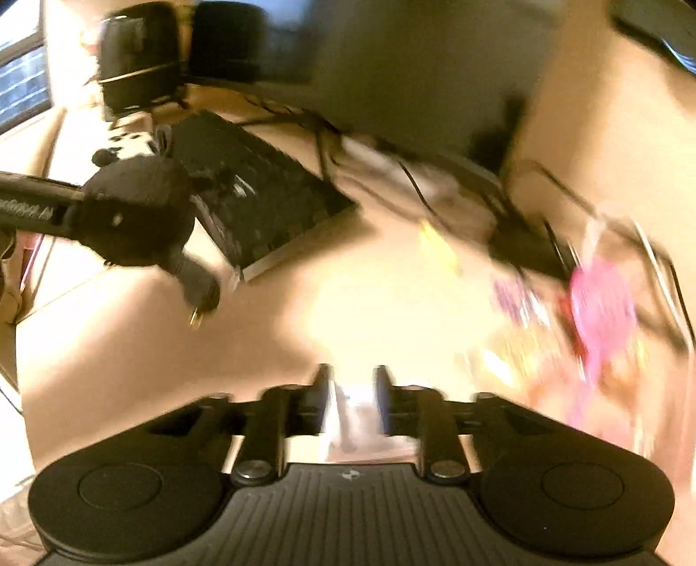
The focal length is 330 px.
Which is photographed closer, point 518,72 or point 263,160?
point 518,72

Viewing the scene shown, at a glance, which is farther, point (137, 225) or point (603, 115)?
point (603, 115)

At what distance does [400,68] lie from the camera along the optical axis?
274 mm

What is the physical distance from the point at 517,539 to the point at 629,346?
11.52 inches

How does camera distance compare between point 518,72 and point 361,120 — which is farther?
point 361,120

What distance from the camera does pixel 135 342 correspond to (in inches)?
8.92

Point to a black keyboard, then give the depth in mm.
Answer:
(258, 204), 309 mm

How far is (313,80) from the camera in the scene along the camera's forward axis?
1.178ft

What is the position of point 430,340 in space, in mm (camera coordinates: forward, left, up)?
(260, -66, -46)

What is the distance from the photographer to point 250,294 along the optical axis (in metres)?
0.277

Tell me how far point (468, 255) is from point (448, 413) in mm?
293

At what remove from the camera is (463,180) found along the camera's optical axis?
0.278 metres

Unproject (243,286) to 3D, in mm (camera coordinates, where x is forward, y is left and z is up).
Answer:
(282, 91, -3)

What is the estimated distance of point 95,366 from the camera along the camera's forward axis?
0.669 ft

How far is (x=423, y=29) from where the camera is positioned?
237 millimetres

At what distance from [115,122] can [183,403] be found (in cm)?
80.1

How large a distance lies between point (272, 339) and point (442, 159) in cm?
21.5

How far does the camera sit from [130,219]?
0.148 metres
